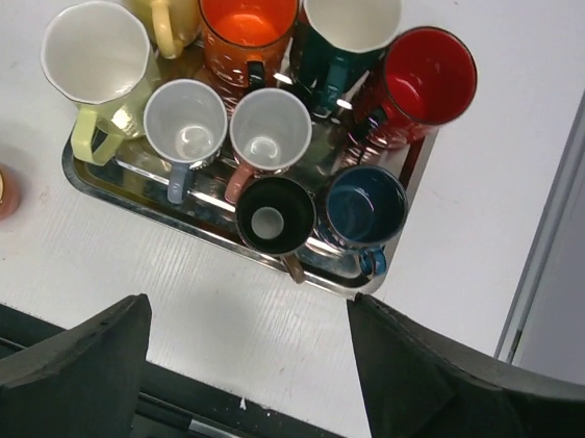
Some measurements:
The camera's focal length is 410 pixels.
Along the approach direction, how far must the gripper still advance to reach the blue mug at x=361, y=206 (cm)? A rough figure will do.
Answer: about 22 centimetres
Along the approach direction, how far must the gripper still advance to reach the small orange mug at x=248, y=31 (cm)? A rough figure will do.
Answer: about 37 centimetres
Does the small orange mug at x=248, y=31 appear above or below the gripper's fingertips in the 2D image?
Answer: above
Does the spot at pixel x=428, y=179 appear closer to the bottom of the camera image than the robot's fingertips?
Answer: no
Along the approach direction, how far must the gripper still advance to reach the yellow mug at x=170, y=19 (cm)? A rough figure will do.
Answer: about 30 centimetres
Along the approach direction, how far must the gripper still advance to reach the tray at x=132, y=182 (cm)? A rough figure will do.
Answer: about 23 centimetres
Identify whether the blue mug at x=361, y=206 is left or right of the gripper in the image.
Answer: right
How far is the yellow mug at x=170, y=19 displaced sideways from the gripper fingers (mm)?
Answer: left 72 millimetres
